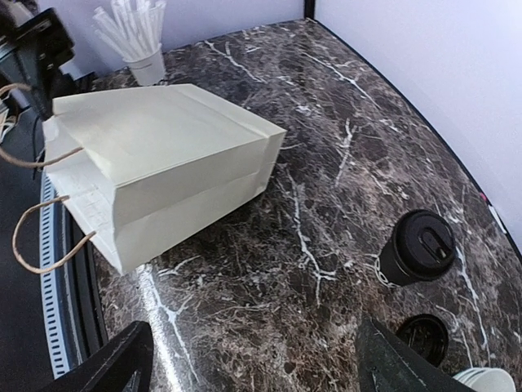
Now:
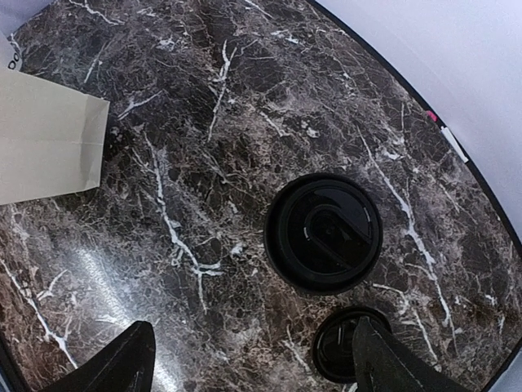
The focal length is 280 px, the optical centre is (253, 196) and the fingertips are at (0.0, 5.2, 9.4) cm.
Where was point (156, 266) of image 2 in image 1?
[285, 266]
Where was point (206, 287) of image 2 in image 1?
[322, 288]
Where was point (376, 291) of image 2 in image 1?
[437, 311]
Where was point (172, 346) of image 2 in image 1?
[284, 331]
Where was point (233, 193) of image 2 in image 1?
[350, 225]
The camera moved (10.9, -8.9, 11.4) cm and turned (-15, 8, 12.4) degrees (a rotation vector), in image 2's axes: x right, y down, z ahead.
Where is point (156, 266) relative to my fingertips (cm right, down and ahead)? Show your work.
In image 1: (285, 266)
Lens distortion: too large to triangulate
Depth by eye: about 29.4 cm
Right of the camera: about -10.9 cm
Down from the camera: about 7.8 cm
From the fingertips = (right, down, depth) - fingertips = (-10.9, 7.8, 29.4) - (0.0, 5.2, 9.4) = (-10.9, 2.6, 20.0) cm
Would the fingertips close on that exact spot? no
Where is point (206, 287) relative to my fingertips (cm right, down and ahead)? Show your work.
In image 1: (322, 288)
Lens distortion: small
With the camera's turn undone = (322, 288) rotated by (15, -8, -12.4) degrees = (289, 199)
Parallax in y = 199 - 287 = -88 px
Pixels from centre = 199 - 196 = 3 px
Depth = (focal length * move down - pixels from centre * move ahead) / parallax = (280 * (-8.9) - 3 * 11.4) / (-88) = (-2492 - 34.2) / (-88) = -2526.2 / (-88) = 28.7 cm
Right of the camera: about -5.0 cm
Down from the camera: about 9.8 cm
From the fingertips = (right, down, depth) - fingertips = (-5.0, 9.8, 28.7) - (0.0, 5.2, 9.4) = (-5.0, 4.6, 19.3) cm
Would the fingertips close on that exact spot? no
